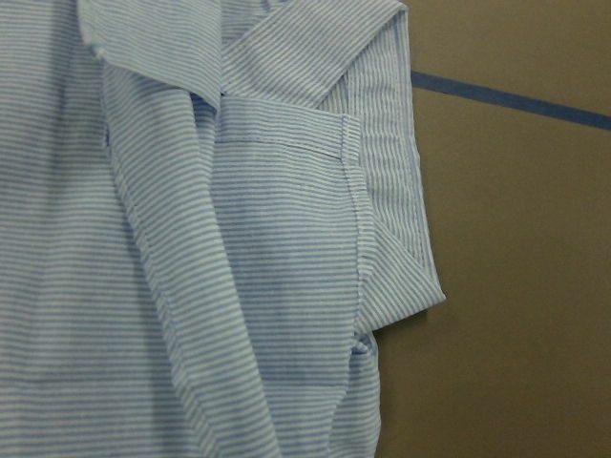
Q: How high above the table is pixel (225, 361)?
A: ~2.0cm
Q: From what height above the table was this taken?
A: ~19.0cm
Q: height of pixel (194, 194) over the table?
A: ~2.2cm
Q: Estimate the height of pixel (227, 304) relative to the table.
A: ~2.1cm
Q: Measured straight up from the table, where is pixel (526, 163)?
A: ~0.0cm
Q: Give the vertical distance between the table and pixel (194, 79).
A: ~2.1cm
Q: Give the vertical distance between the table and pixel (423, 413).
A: ~0.0cm
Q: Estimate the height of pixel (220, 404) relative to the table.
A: ~1.6cm
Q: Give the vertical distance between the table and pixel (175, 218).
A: ~1.9cm
